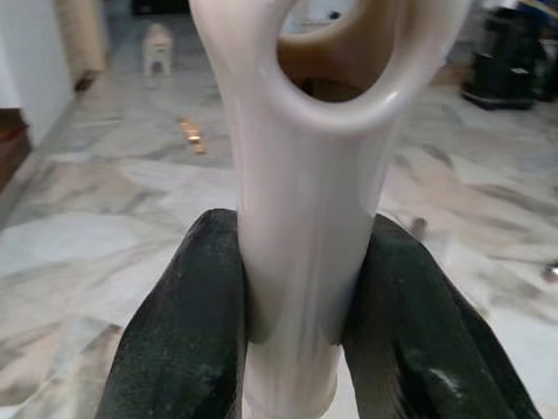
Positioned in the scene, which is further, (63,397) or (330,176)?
(63,397)

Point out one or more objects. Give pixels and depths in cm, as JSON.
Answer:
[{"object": "pale broom handle", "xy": [312, 149], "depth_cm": 5.9}]

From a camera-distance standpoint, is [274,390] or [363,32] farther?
[274,390]

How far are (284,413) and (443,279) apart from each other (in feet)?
0.175

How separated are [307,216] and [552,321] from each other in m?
1.294

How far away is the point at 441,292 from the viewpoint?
0.071 m

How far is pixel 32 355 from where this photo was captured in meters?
1.042

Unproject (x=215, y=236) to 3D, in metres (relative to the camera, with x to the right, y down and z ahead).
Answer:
(-0.011, 0.004, 0.080)

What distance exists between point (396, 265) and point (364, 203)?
1.4 cm

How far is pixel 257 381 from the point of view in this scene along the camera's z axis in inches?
3.91

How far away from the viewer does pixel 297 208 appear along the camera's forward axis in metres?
0.065

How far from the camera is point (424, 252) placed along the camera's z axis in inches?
3.15

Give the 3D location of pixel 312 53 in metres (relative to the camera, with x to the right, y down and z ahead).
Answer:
(0.005, -0.022, 0.066)

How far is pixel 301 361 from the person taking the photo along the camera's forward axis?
90 millimetres

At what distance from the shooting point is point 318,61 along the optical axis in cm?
6.6

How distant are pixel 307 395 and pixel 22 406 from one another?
1052 mm

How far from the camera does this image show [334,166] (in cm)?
6.1

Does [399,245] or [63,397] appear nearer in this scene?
[399,245]
